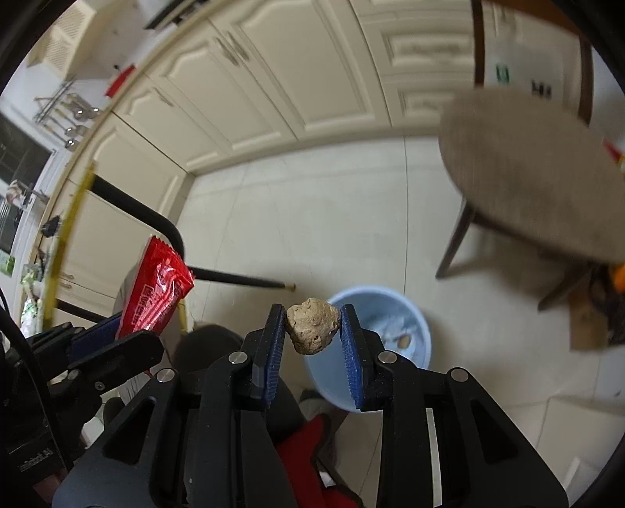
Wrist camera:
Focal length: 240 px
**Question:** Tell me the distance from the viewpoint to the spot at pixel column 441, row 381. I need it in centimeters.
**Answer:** Roughly 6.9 centimeters from the viewpoint.

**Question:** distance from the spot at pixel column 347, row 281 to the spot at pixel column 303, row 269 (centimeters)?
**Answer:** 17.0 centimeters

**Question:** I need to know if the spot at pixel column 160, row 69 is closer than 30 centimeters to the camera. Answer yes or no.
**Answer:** no

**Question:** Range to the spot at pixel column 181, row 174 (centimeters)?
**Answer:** Depth: 130.1 centimeters.

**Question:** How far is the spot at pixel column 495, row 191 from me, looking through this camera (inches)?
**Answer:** Depth: 10.7 inches.

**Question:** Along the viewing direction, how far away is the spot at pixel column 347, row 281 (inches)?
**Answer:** 31.1 inches.

